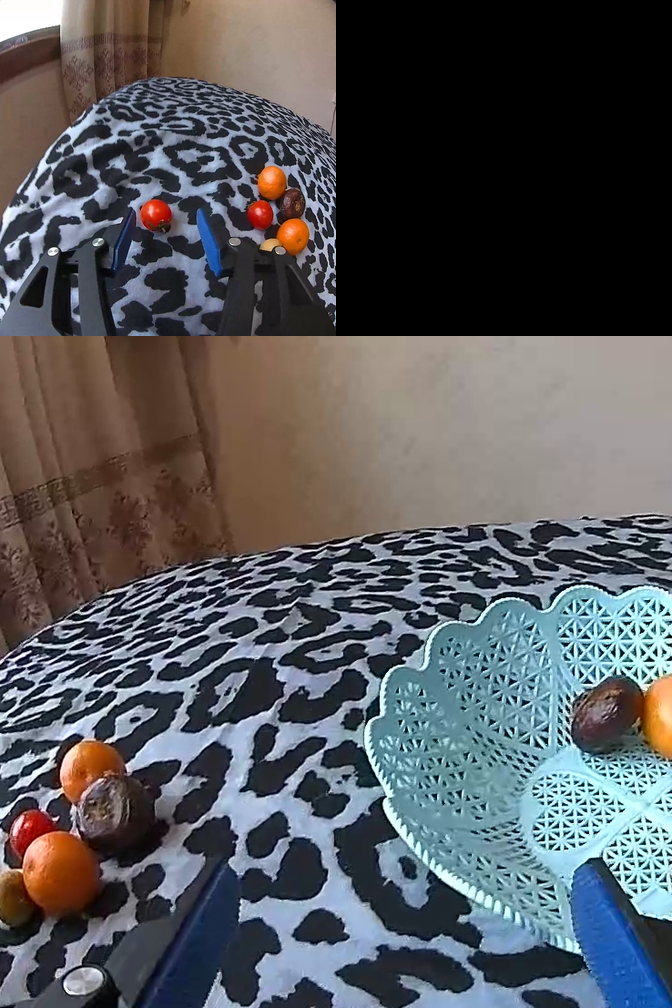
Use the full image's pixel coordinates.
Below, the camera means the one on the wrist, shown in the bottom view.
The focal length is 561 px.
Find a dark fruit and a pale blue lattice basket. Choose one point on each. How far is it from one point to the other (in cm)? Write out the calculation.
Dark fruit: pixel (607, 713), depth ≈ 23.3 cm
Pale blue lattice basket: pixel (462, 711), depth ≈ 25.5 cm
Offset in the image plane ≈ 6.2 cm
Depth offset = 25.5 - 23.3 = 2.2 cm
Total distance = √(offset in the image plane² + depth offset²) = √(6.2² + 2.2²) = 6.6 cm
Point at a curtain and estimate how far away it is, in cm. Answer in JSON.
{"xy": [43, 447], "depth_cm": 75.6}
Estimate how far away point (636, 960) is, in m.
0.081
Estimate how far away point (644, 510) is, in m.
1.092
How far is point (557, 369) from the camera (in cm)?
97.9
